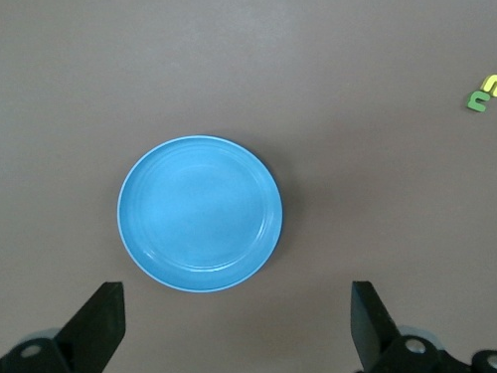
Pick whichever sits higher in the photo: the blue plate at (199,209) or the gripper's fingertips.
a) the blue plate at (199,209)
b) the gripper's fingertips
a)

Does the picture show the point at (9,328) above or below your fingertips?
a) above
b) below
b)

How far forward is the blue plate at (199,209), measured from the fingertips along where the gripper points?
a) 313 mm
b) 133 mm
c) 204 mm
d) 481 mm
a)

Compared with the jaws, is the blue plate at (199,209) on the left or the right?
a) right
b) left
b)

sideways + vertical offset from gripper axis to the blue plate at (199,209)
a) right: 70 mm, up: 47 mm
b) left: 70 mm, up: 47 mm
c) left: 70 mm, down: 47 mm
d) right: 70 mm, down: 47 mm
c)

